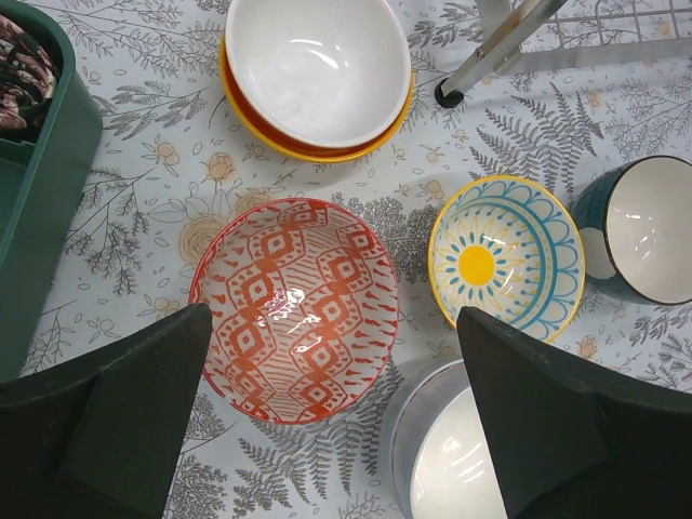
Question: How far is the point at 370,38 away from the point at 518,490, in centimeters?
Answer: about 27.4cm

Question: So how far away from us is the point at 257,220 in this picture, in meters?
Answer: about 0.219m

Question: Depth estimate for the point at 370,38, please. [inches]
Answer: about 11.1in

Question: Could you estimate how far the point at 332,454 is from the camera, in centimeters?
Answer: about 30.6cm

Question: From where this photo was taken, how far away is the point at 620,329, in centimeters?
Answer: about 37.0cm

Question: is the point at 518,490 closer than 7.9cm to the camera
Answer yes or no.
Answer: no

